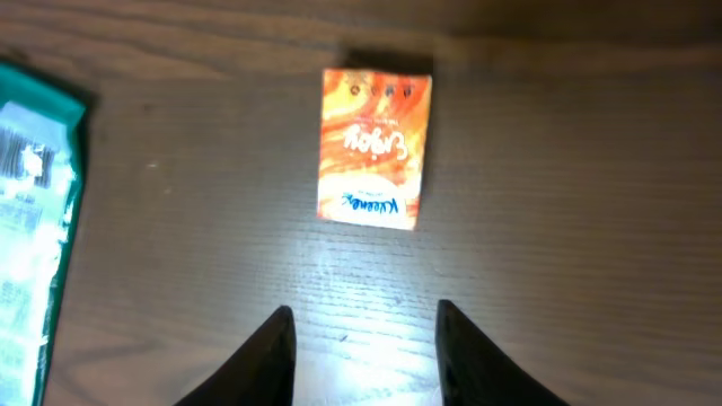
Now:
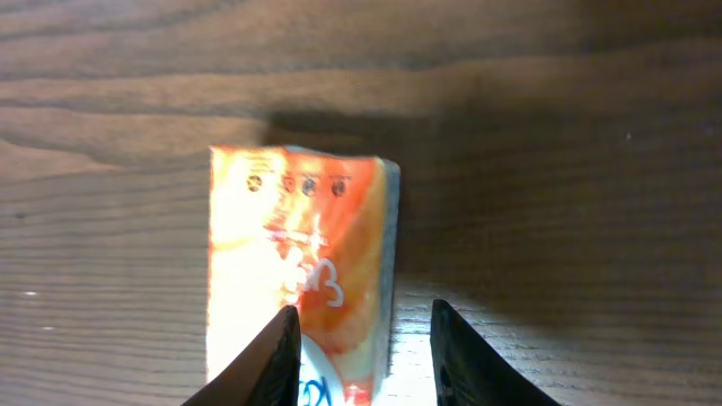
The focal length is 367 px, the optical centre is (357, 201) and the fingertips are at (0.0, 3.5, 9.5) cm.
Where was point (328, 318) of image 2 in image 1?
[397, 165]
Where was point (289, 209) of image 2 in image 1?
[375, 105]
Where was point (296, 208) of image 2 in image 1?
[379, 104]
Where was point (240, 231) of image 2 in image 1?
[344, 118]
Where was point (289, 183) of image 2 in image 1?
[376, 90]
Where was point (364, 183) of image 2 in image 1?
[422, 90]
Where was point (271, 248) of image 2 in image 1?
[362, 128]
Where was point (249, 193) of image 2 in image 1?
[351, 96]
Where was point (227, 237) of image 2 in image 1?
[335, 122]
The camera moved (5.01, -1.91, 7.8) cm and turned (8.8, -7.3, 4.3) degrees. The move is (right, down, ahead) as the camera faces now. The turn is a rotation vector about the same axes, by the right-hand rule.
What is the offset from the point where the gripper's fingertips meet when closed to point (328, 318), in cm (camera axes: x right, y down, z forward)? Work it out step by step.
In image 1: (397, 165)
Lens distortion: small
Without the rotation = (397, 165) rotated by (-8.8, 7.3, -4.3) degrees = (444, 217)
Disparity in x = 444 - 328 = 116 px
Pixels from centre = 444 - 357 = 87 px
Depth = (focal length * move right - pixels from centre * move ahead) / disparity = (367 * 5.01 - 87 * 7.8) / 116 = (1838.67 - 678.6) / 116 = 1160.07 / 116 = 10.0 cm
Right of the camera = (x - centre x) * depth / focal length = (328 - 357) * 10.0 / 367 = -0.8 cm
Down from the camera = (y - centre y) * depth / focal length = (318 - 201) * 10.0 / 367 = 3.2 cm
From the fingertips = (right, down, depth) - fingertips = (-0.8, 3.2, 10.0) - (0.0, 3.5, 9.5) = (-0.8, -0.3, 0.5) cm
Between the fingers? maybe
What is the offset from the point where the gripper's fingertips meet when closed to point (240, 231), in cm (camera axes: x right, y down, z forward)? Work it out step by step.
In image 1: (344, 118)
Lens distortion: small
Without the rotation = (344, 118) rotated by (-8.8, 7.3, -4.3) degrees = (387, 175)
Disparity in x = 387 - 240 = 147 px
Pixels from centre = 387 - 357 = 30 px
Depth = (focal length * move right - pixels from centre * move ahead) / disparity = (367 * 5.01 - 30 * 7.8) / 147 = (1838.67 - 234) / 147 = 1604.67 / 147 = 10.9 cm
Right of the camera = (x - centre x) * depth / focal length = (240 - 357) * 10.9 / 367 = -3.5 cm
Down from the camera = (y - centre y) * depth / focal length = (231 - 201) * 10.9 / 367 = 0.9 cm
From the fingertips = (right, down, depth) - fingertips = (-3.5, 0.9, 10.9) - (0.0, 3.5, 9.5) = (-3.5, -2.6, 1.4) cm
Between the fingers? no
